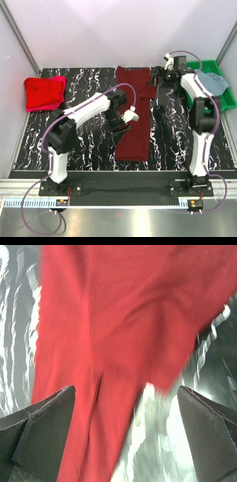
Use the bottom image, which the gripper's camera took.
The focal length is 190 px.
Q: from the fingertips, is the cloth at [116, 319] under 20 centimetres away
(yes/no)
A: Yes.
